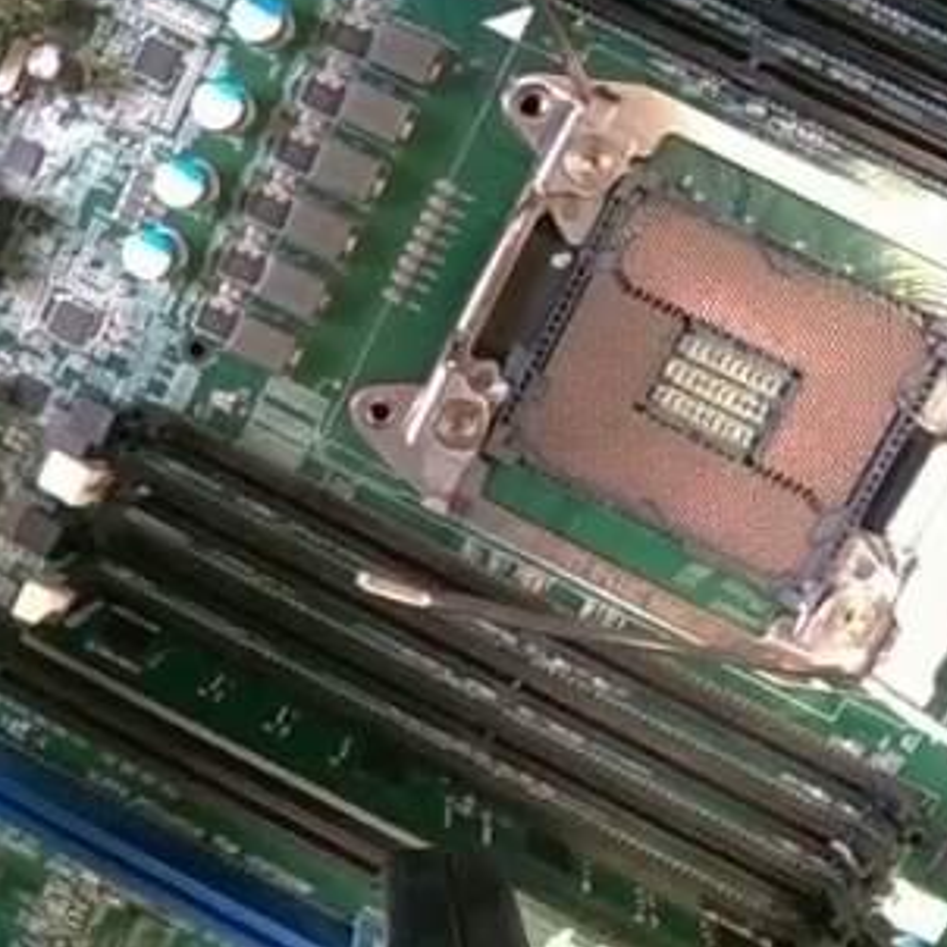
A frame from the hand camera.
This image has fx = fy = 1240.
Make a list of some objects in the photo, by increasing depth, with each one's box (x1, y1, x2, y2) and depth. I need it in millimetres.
1. blue-topped capacitor: [191, 75, 257, 135], 197 mm
2. blue-topped capacitor: [151, 157, 216, 213], 199 mm
3. black PCIe slot: [113, 411, 925, 840], 200 mm
4. blue-topped capacitor: [119, 226, 185, 282], 200 mm
5. black PCIe slot: [97, 508, 862, 934], 208 mm
6. black PCIe slot: [132, 458, 900, 881], 209 mm

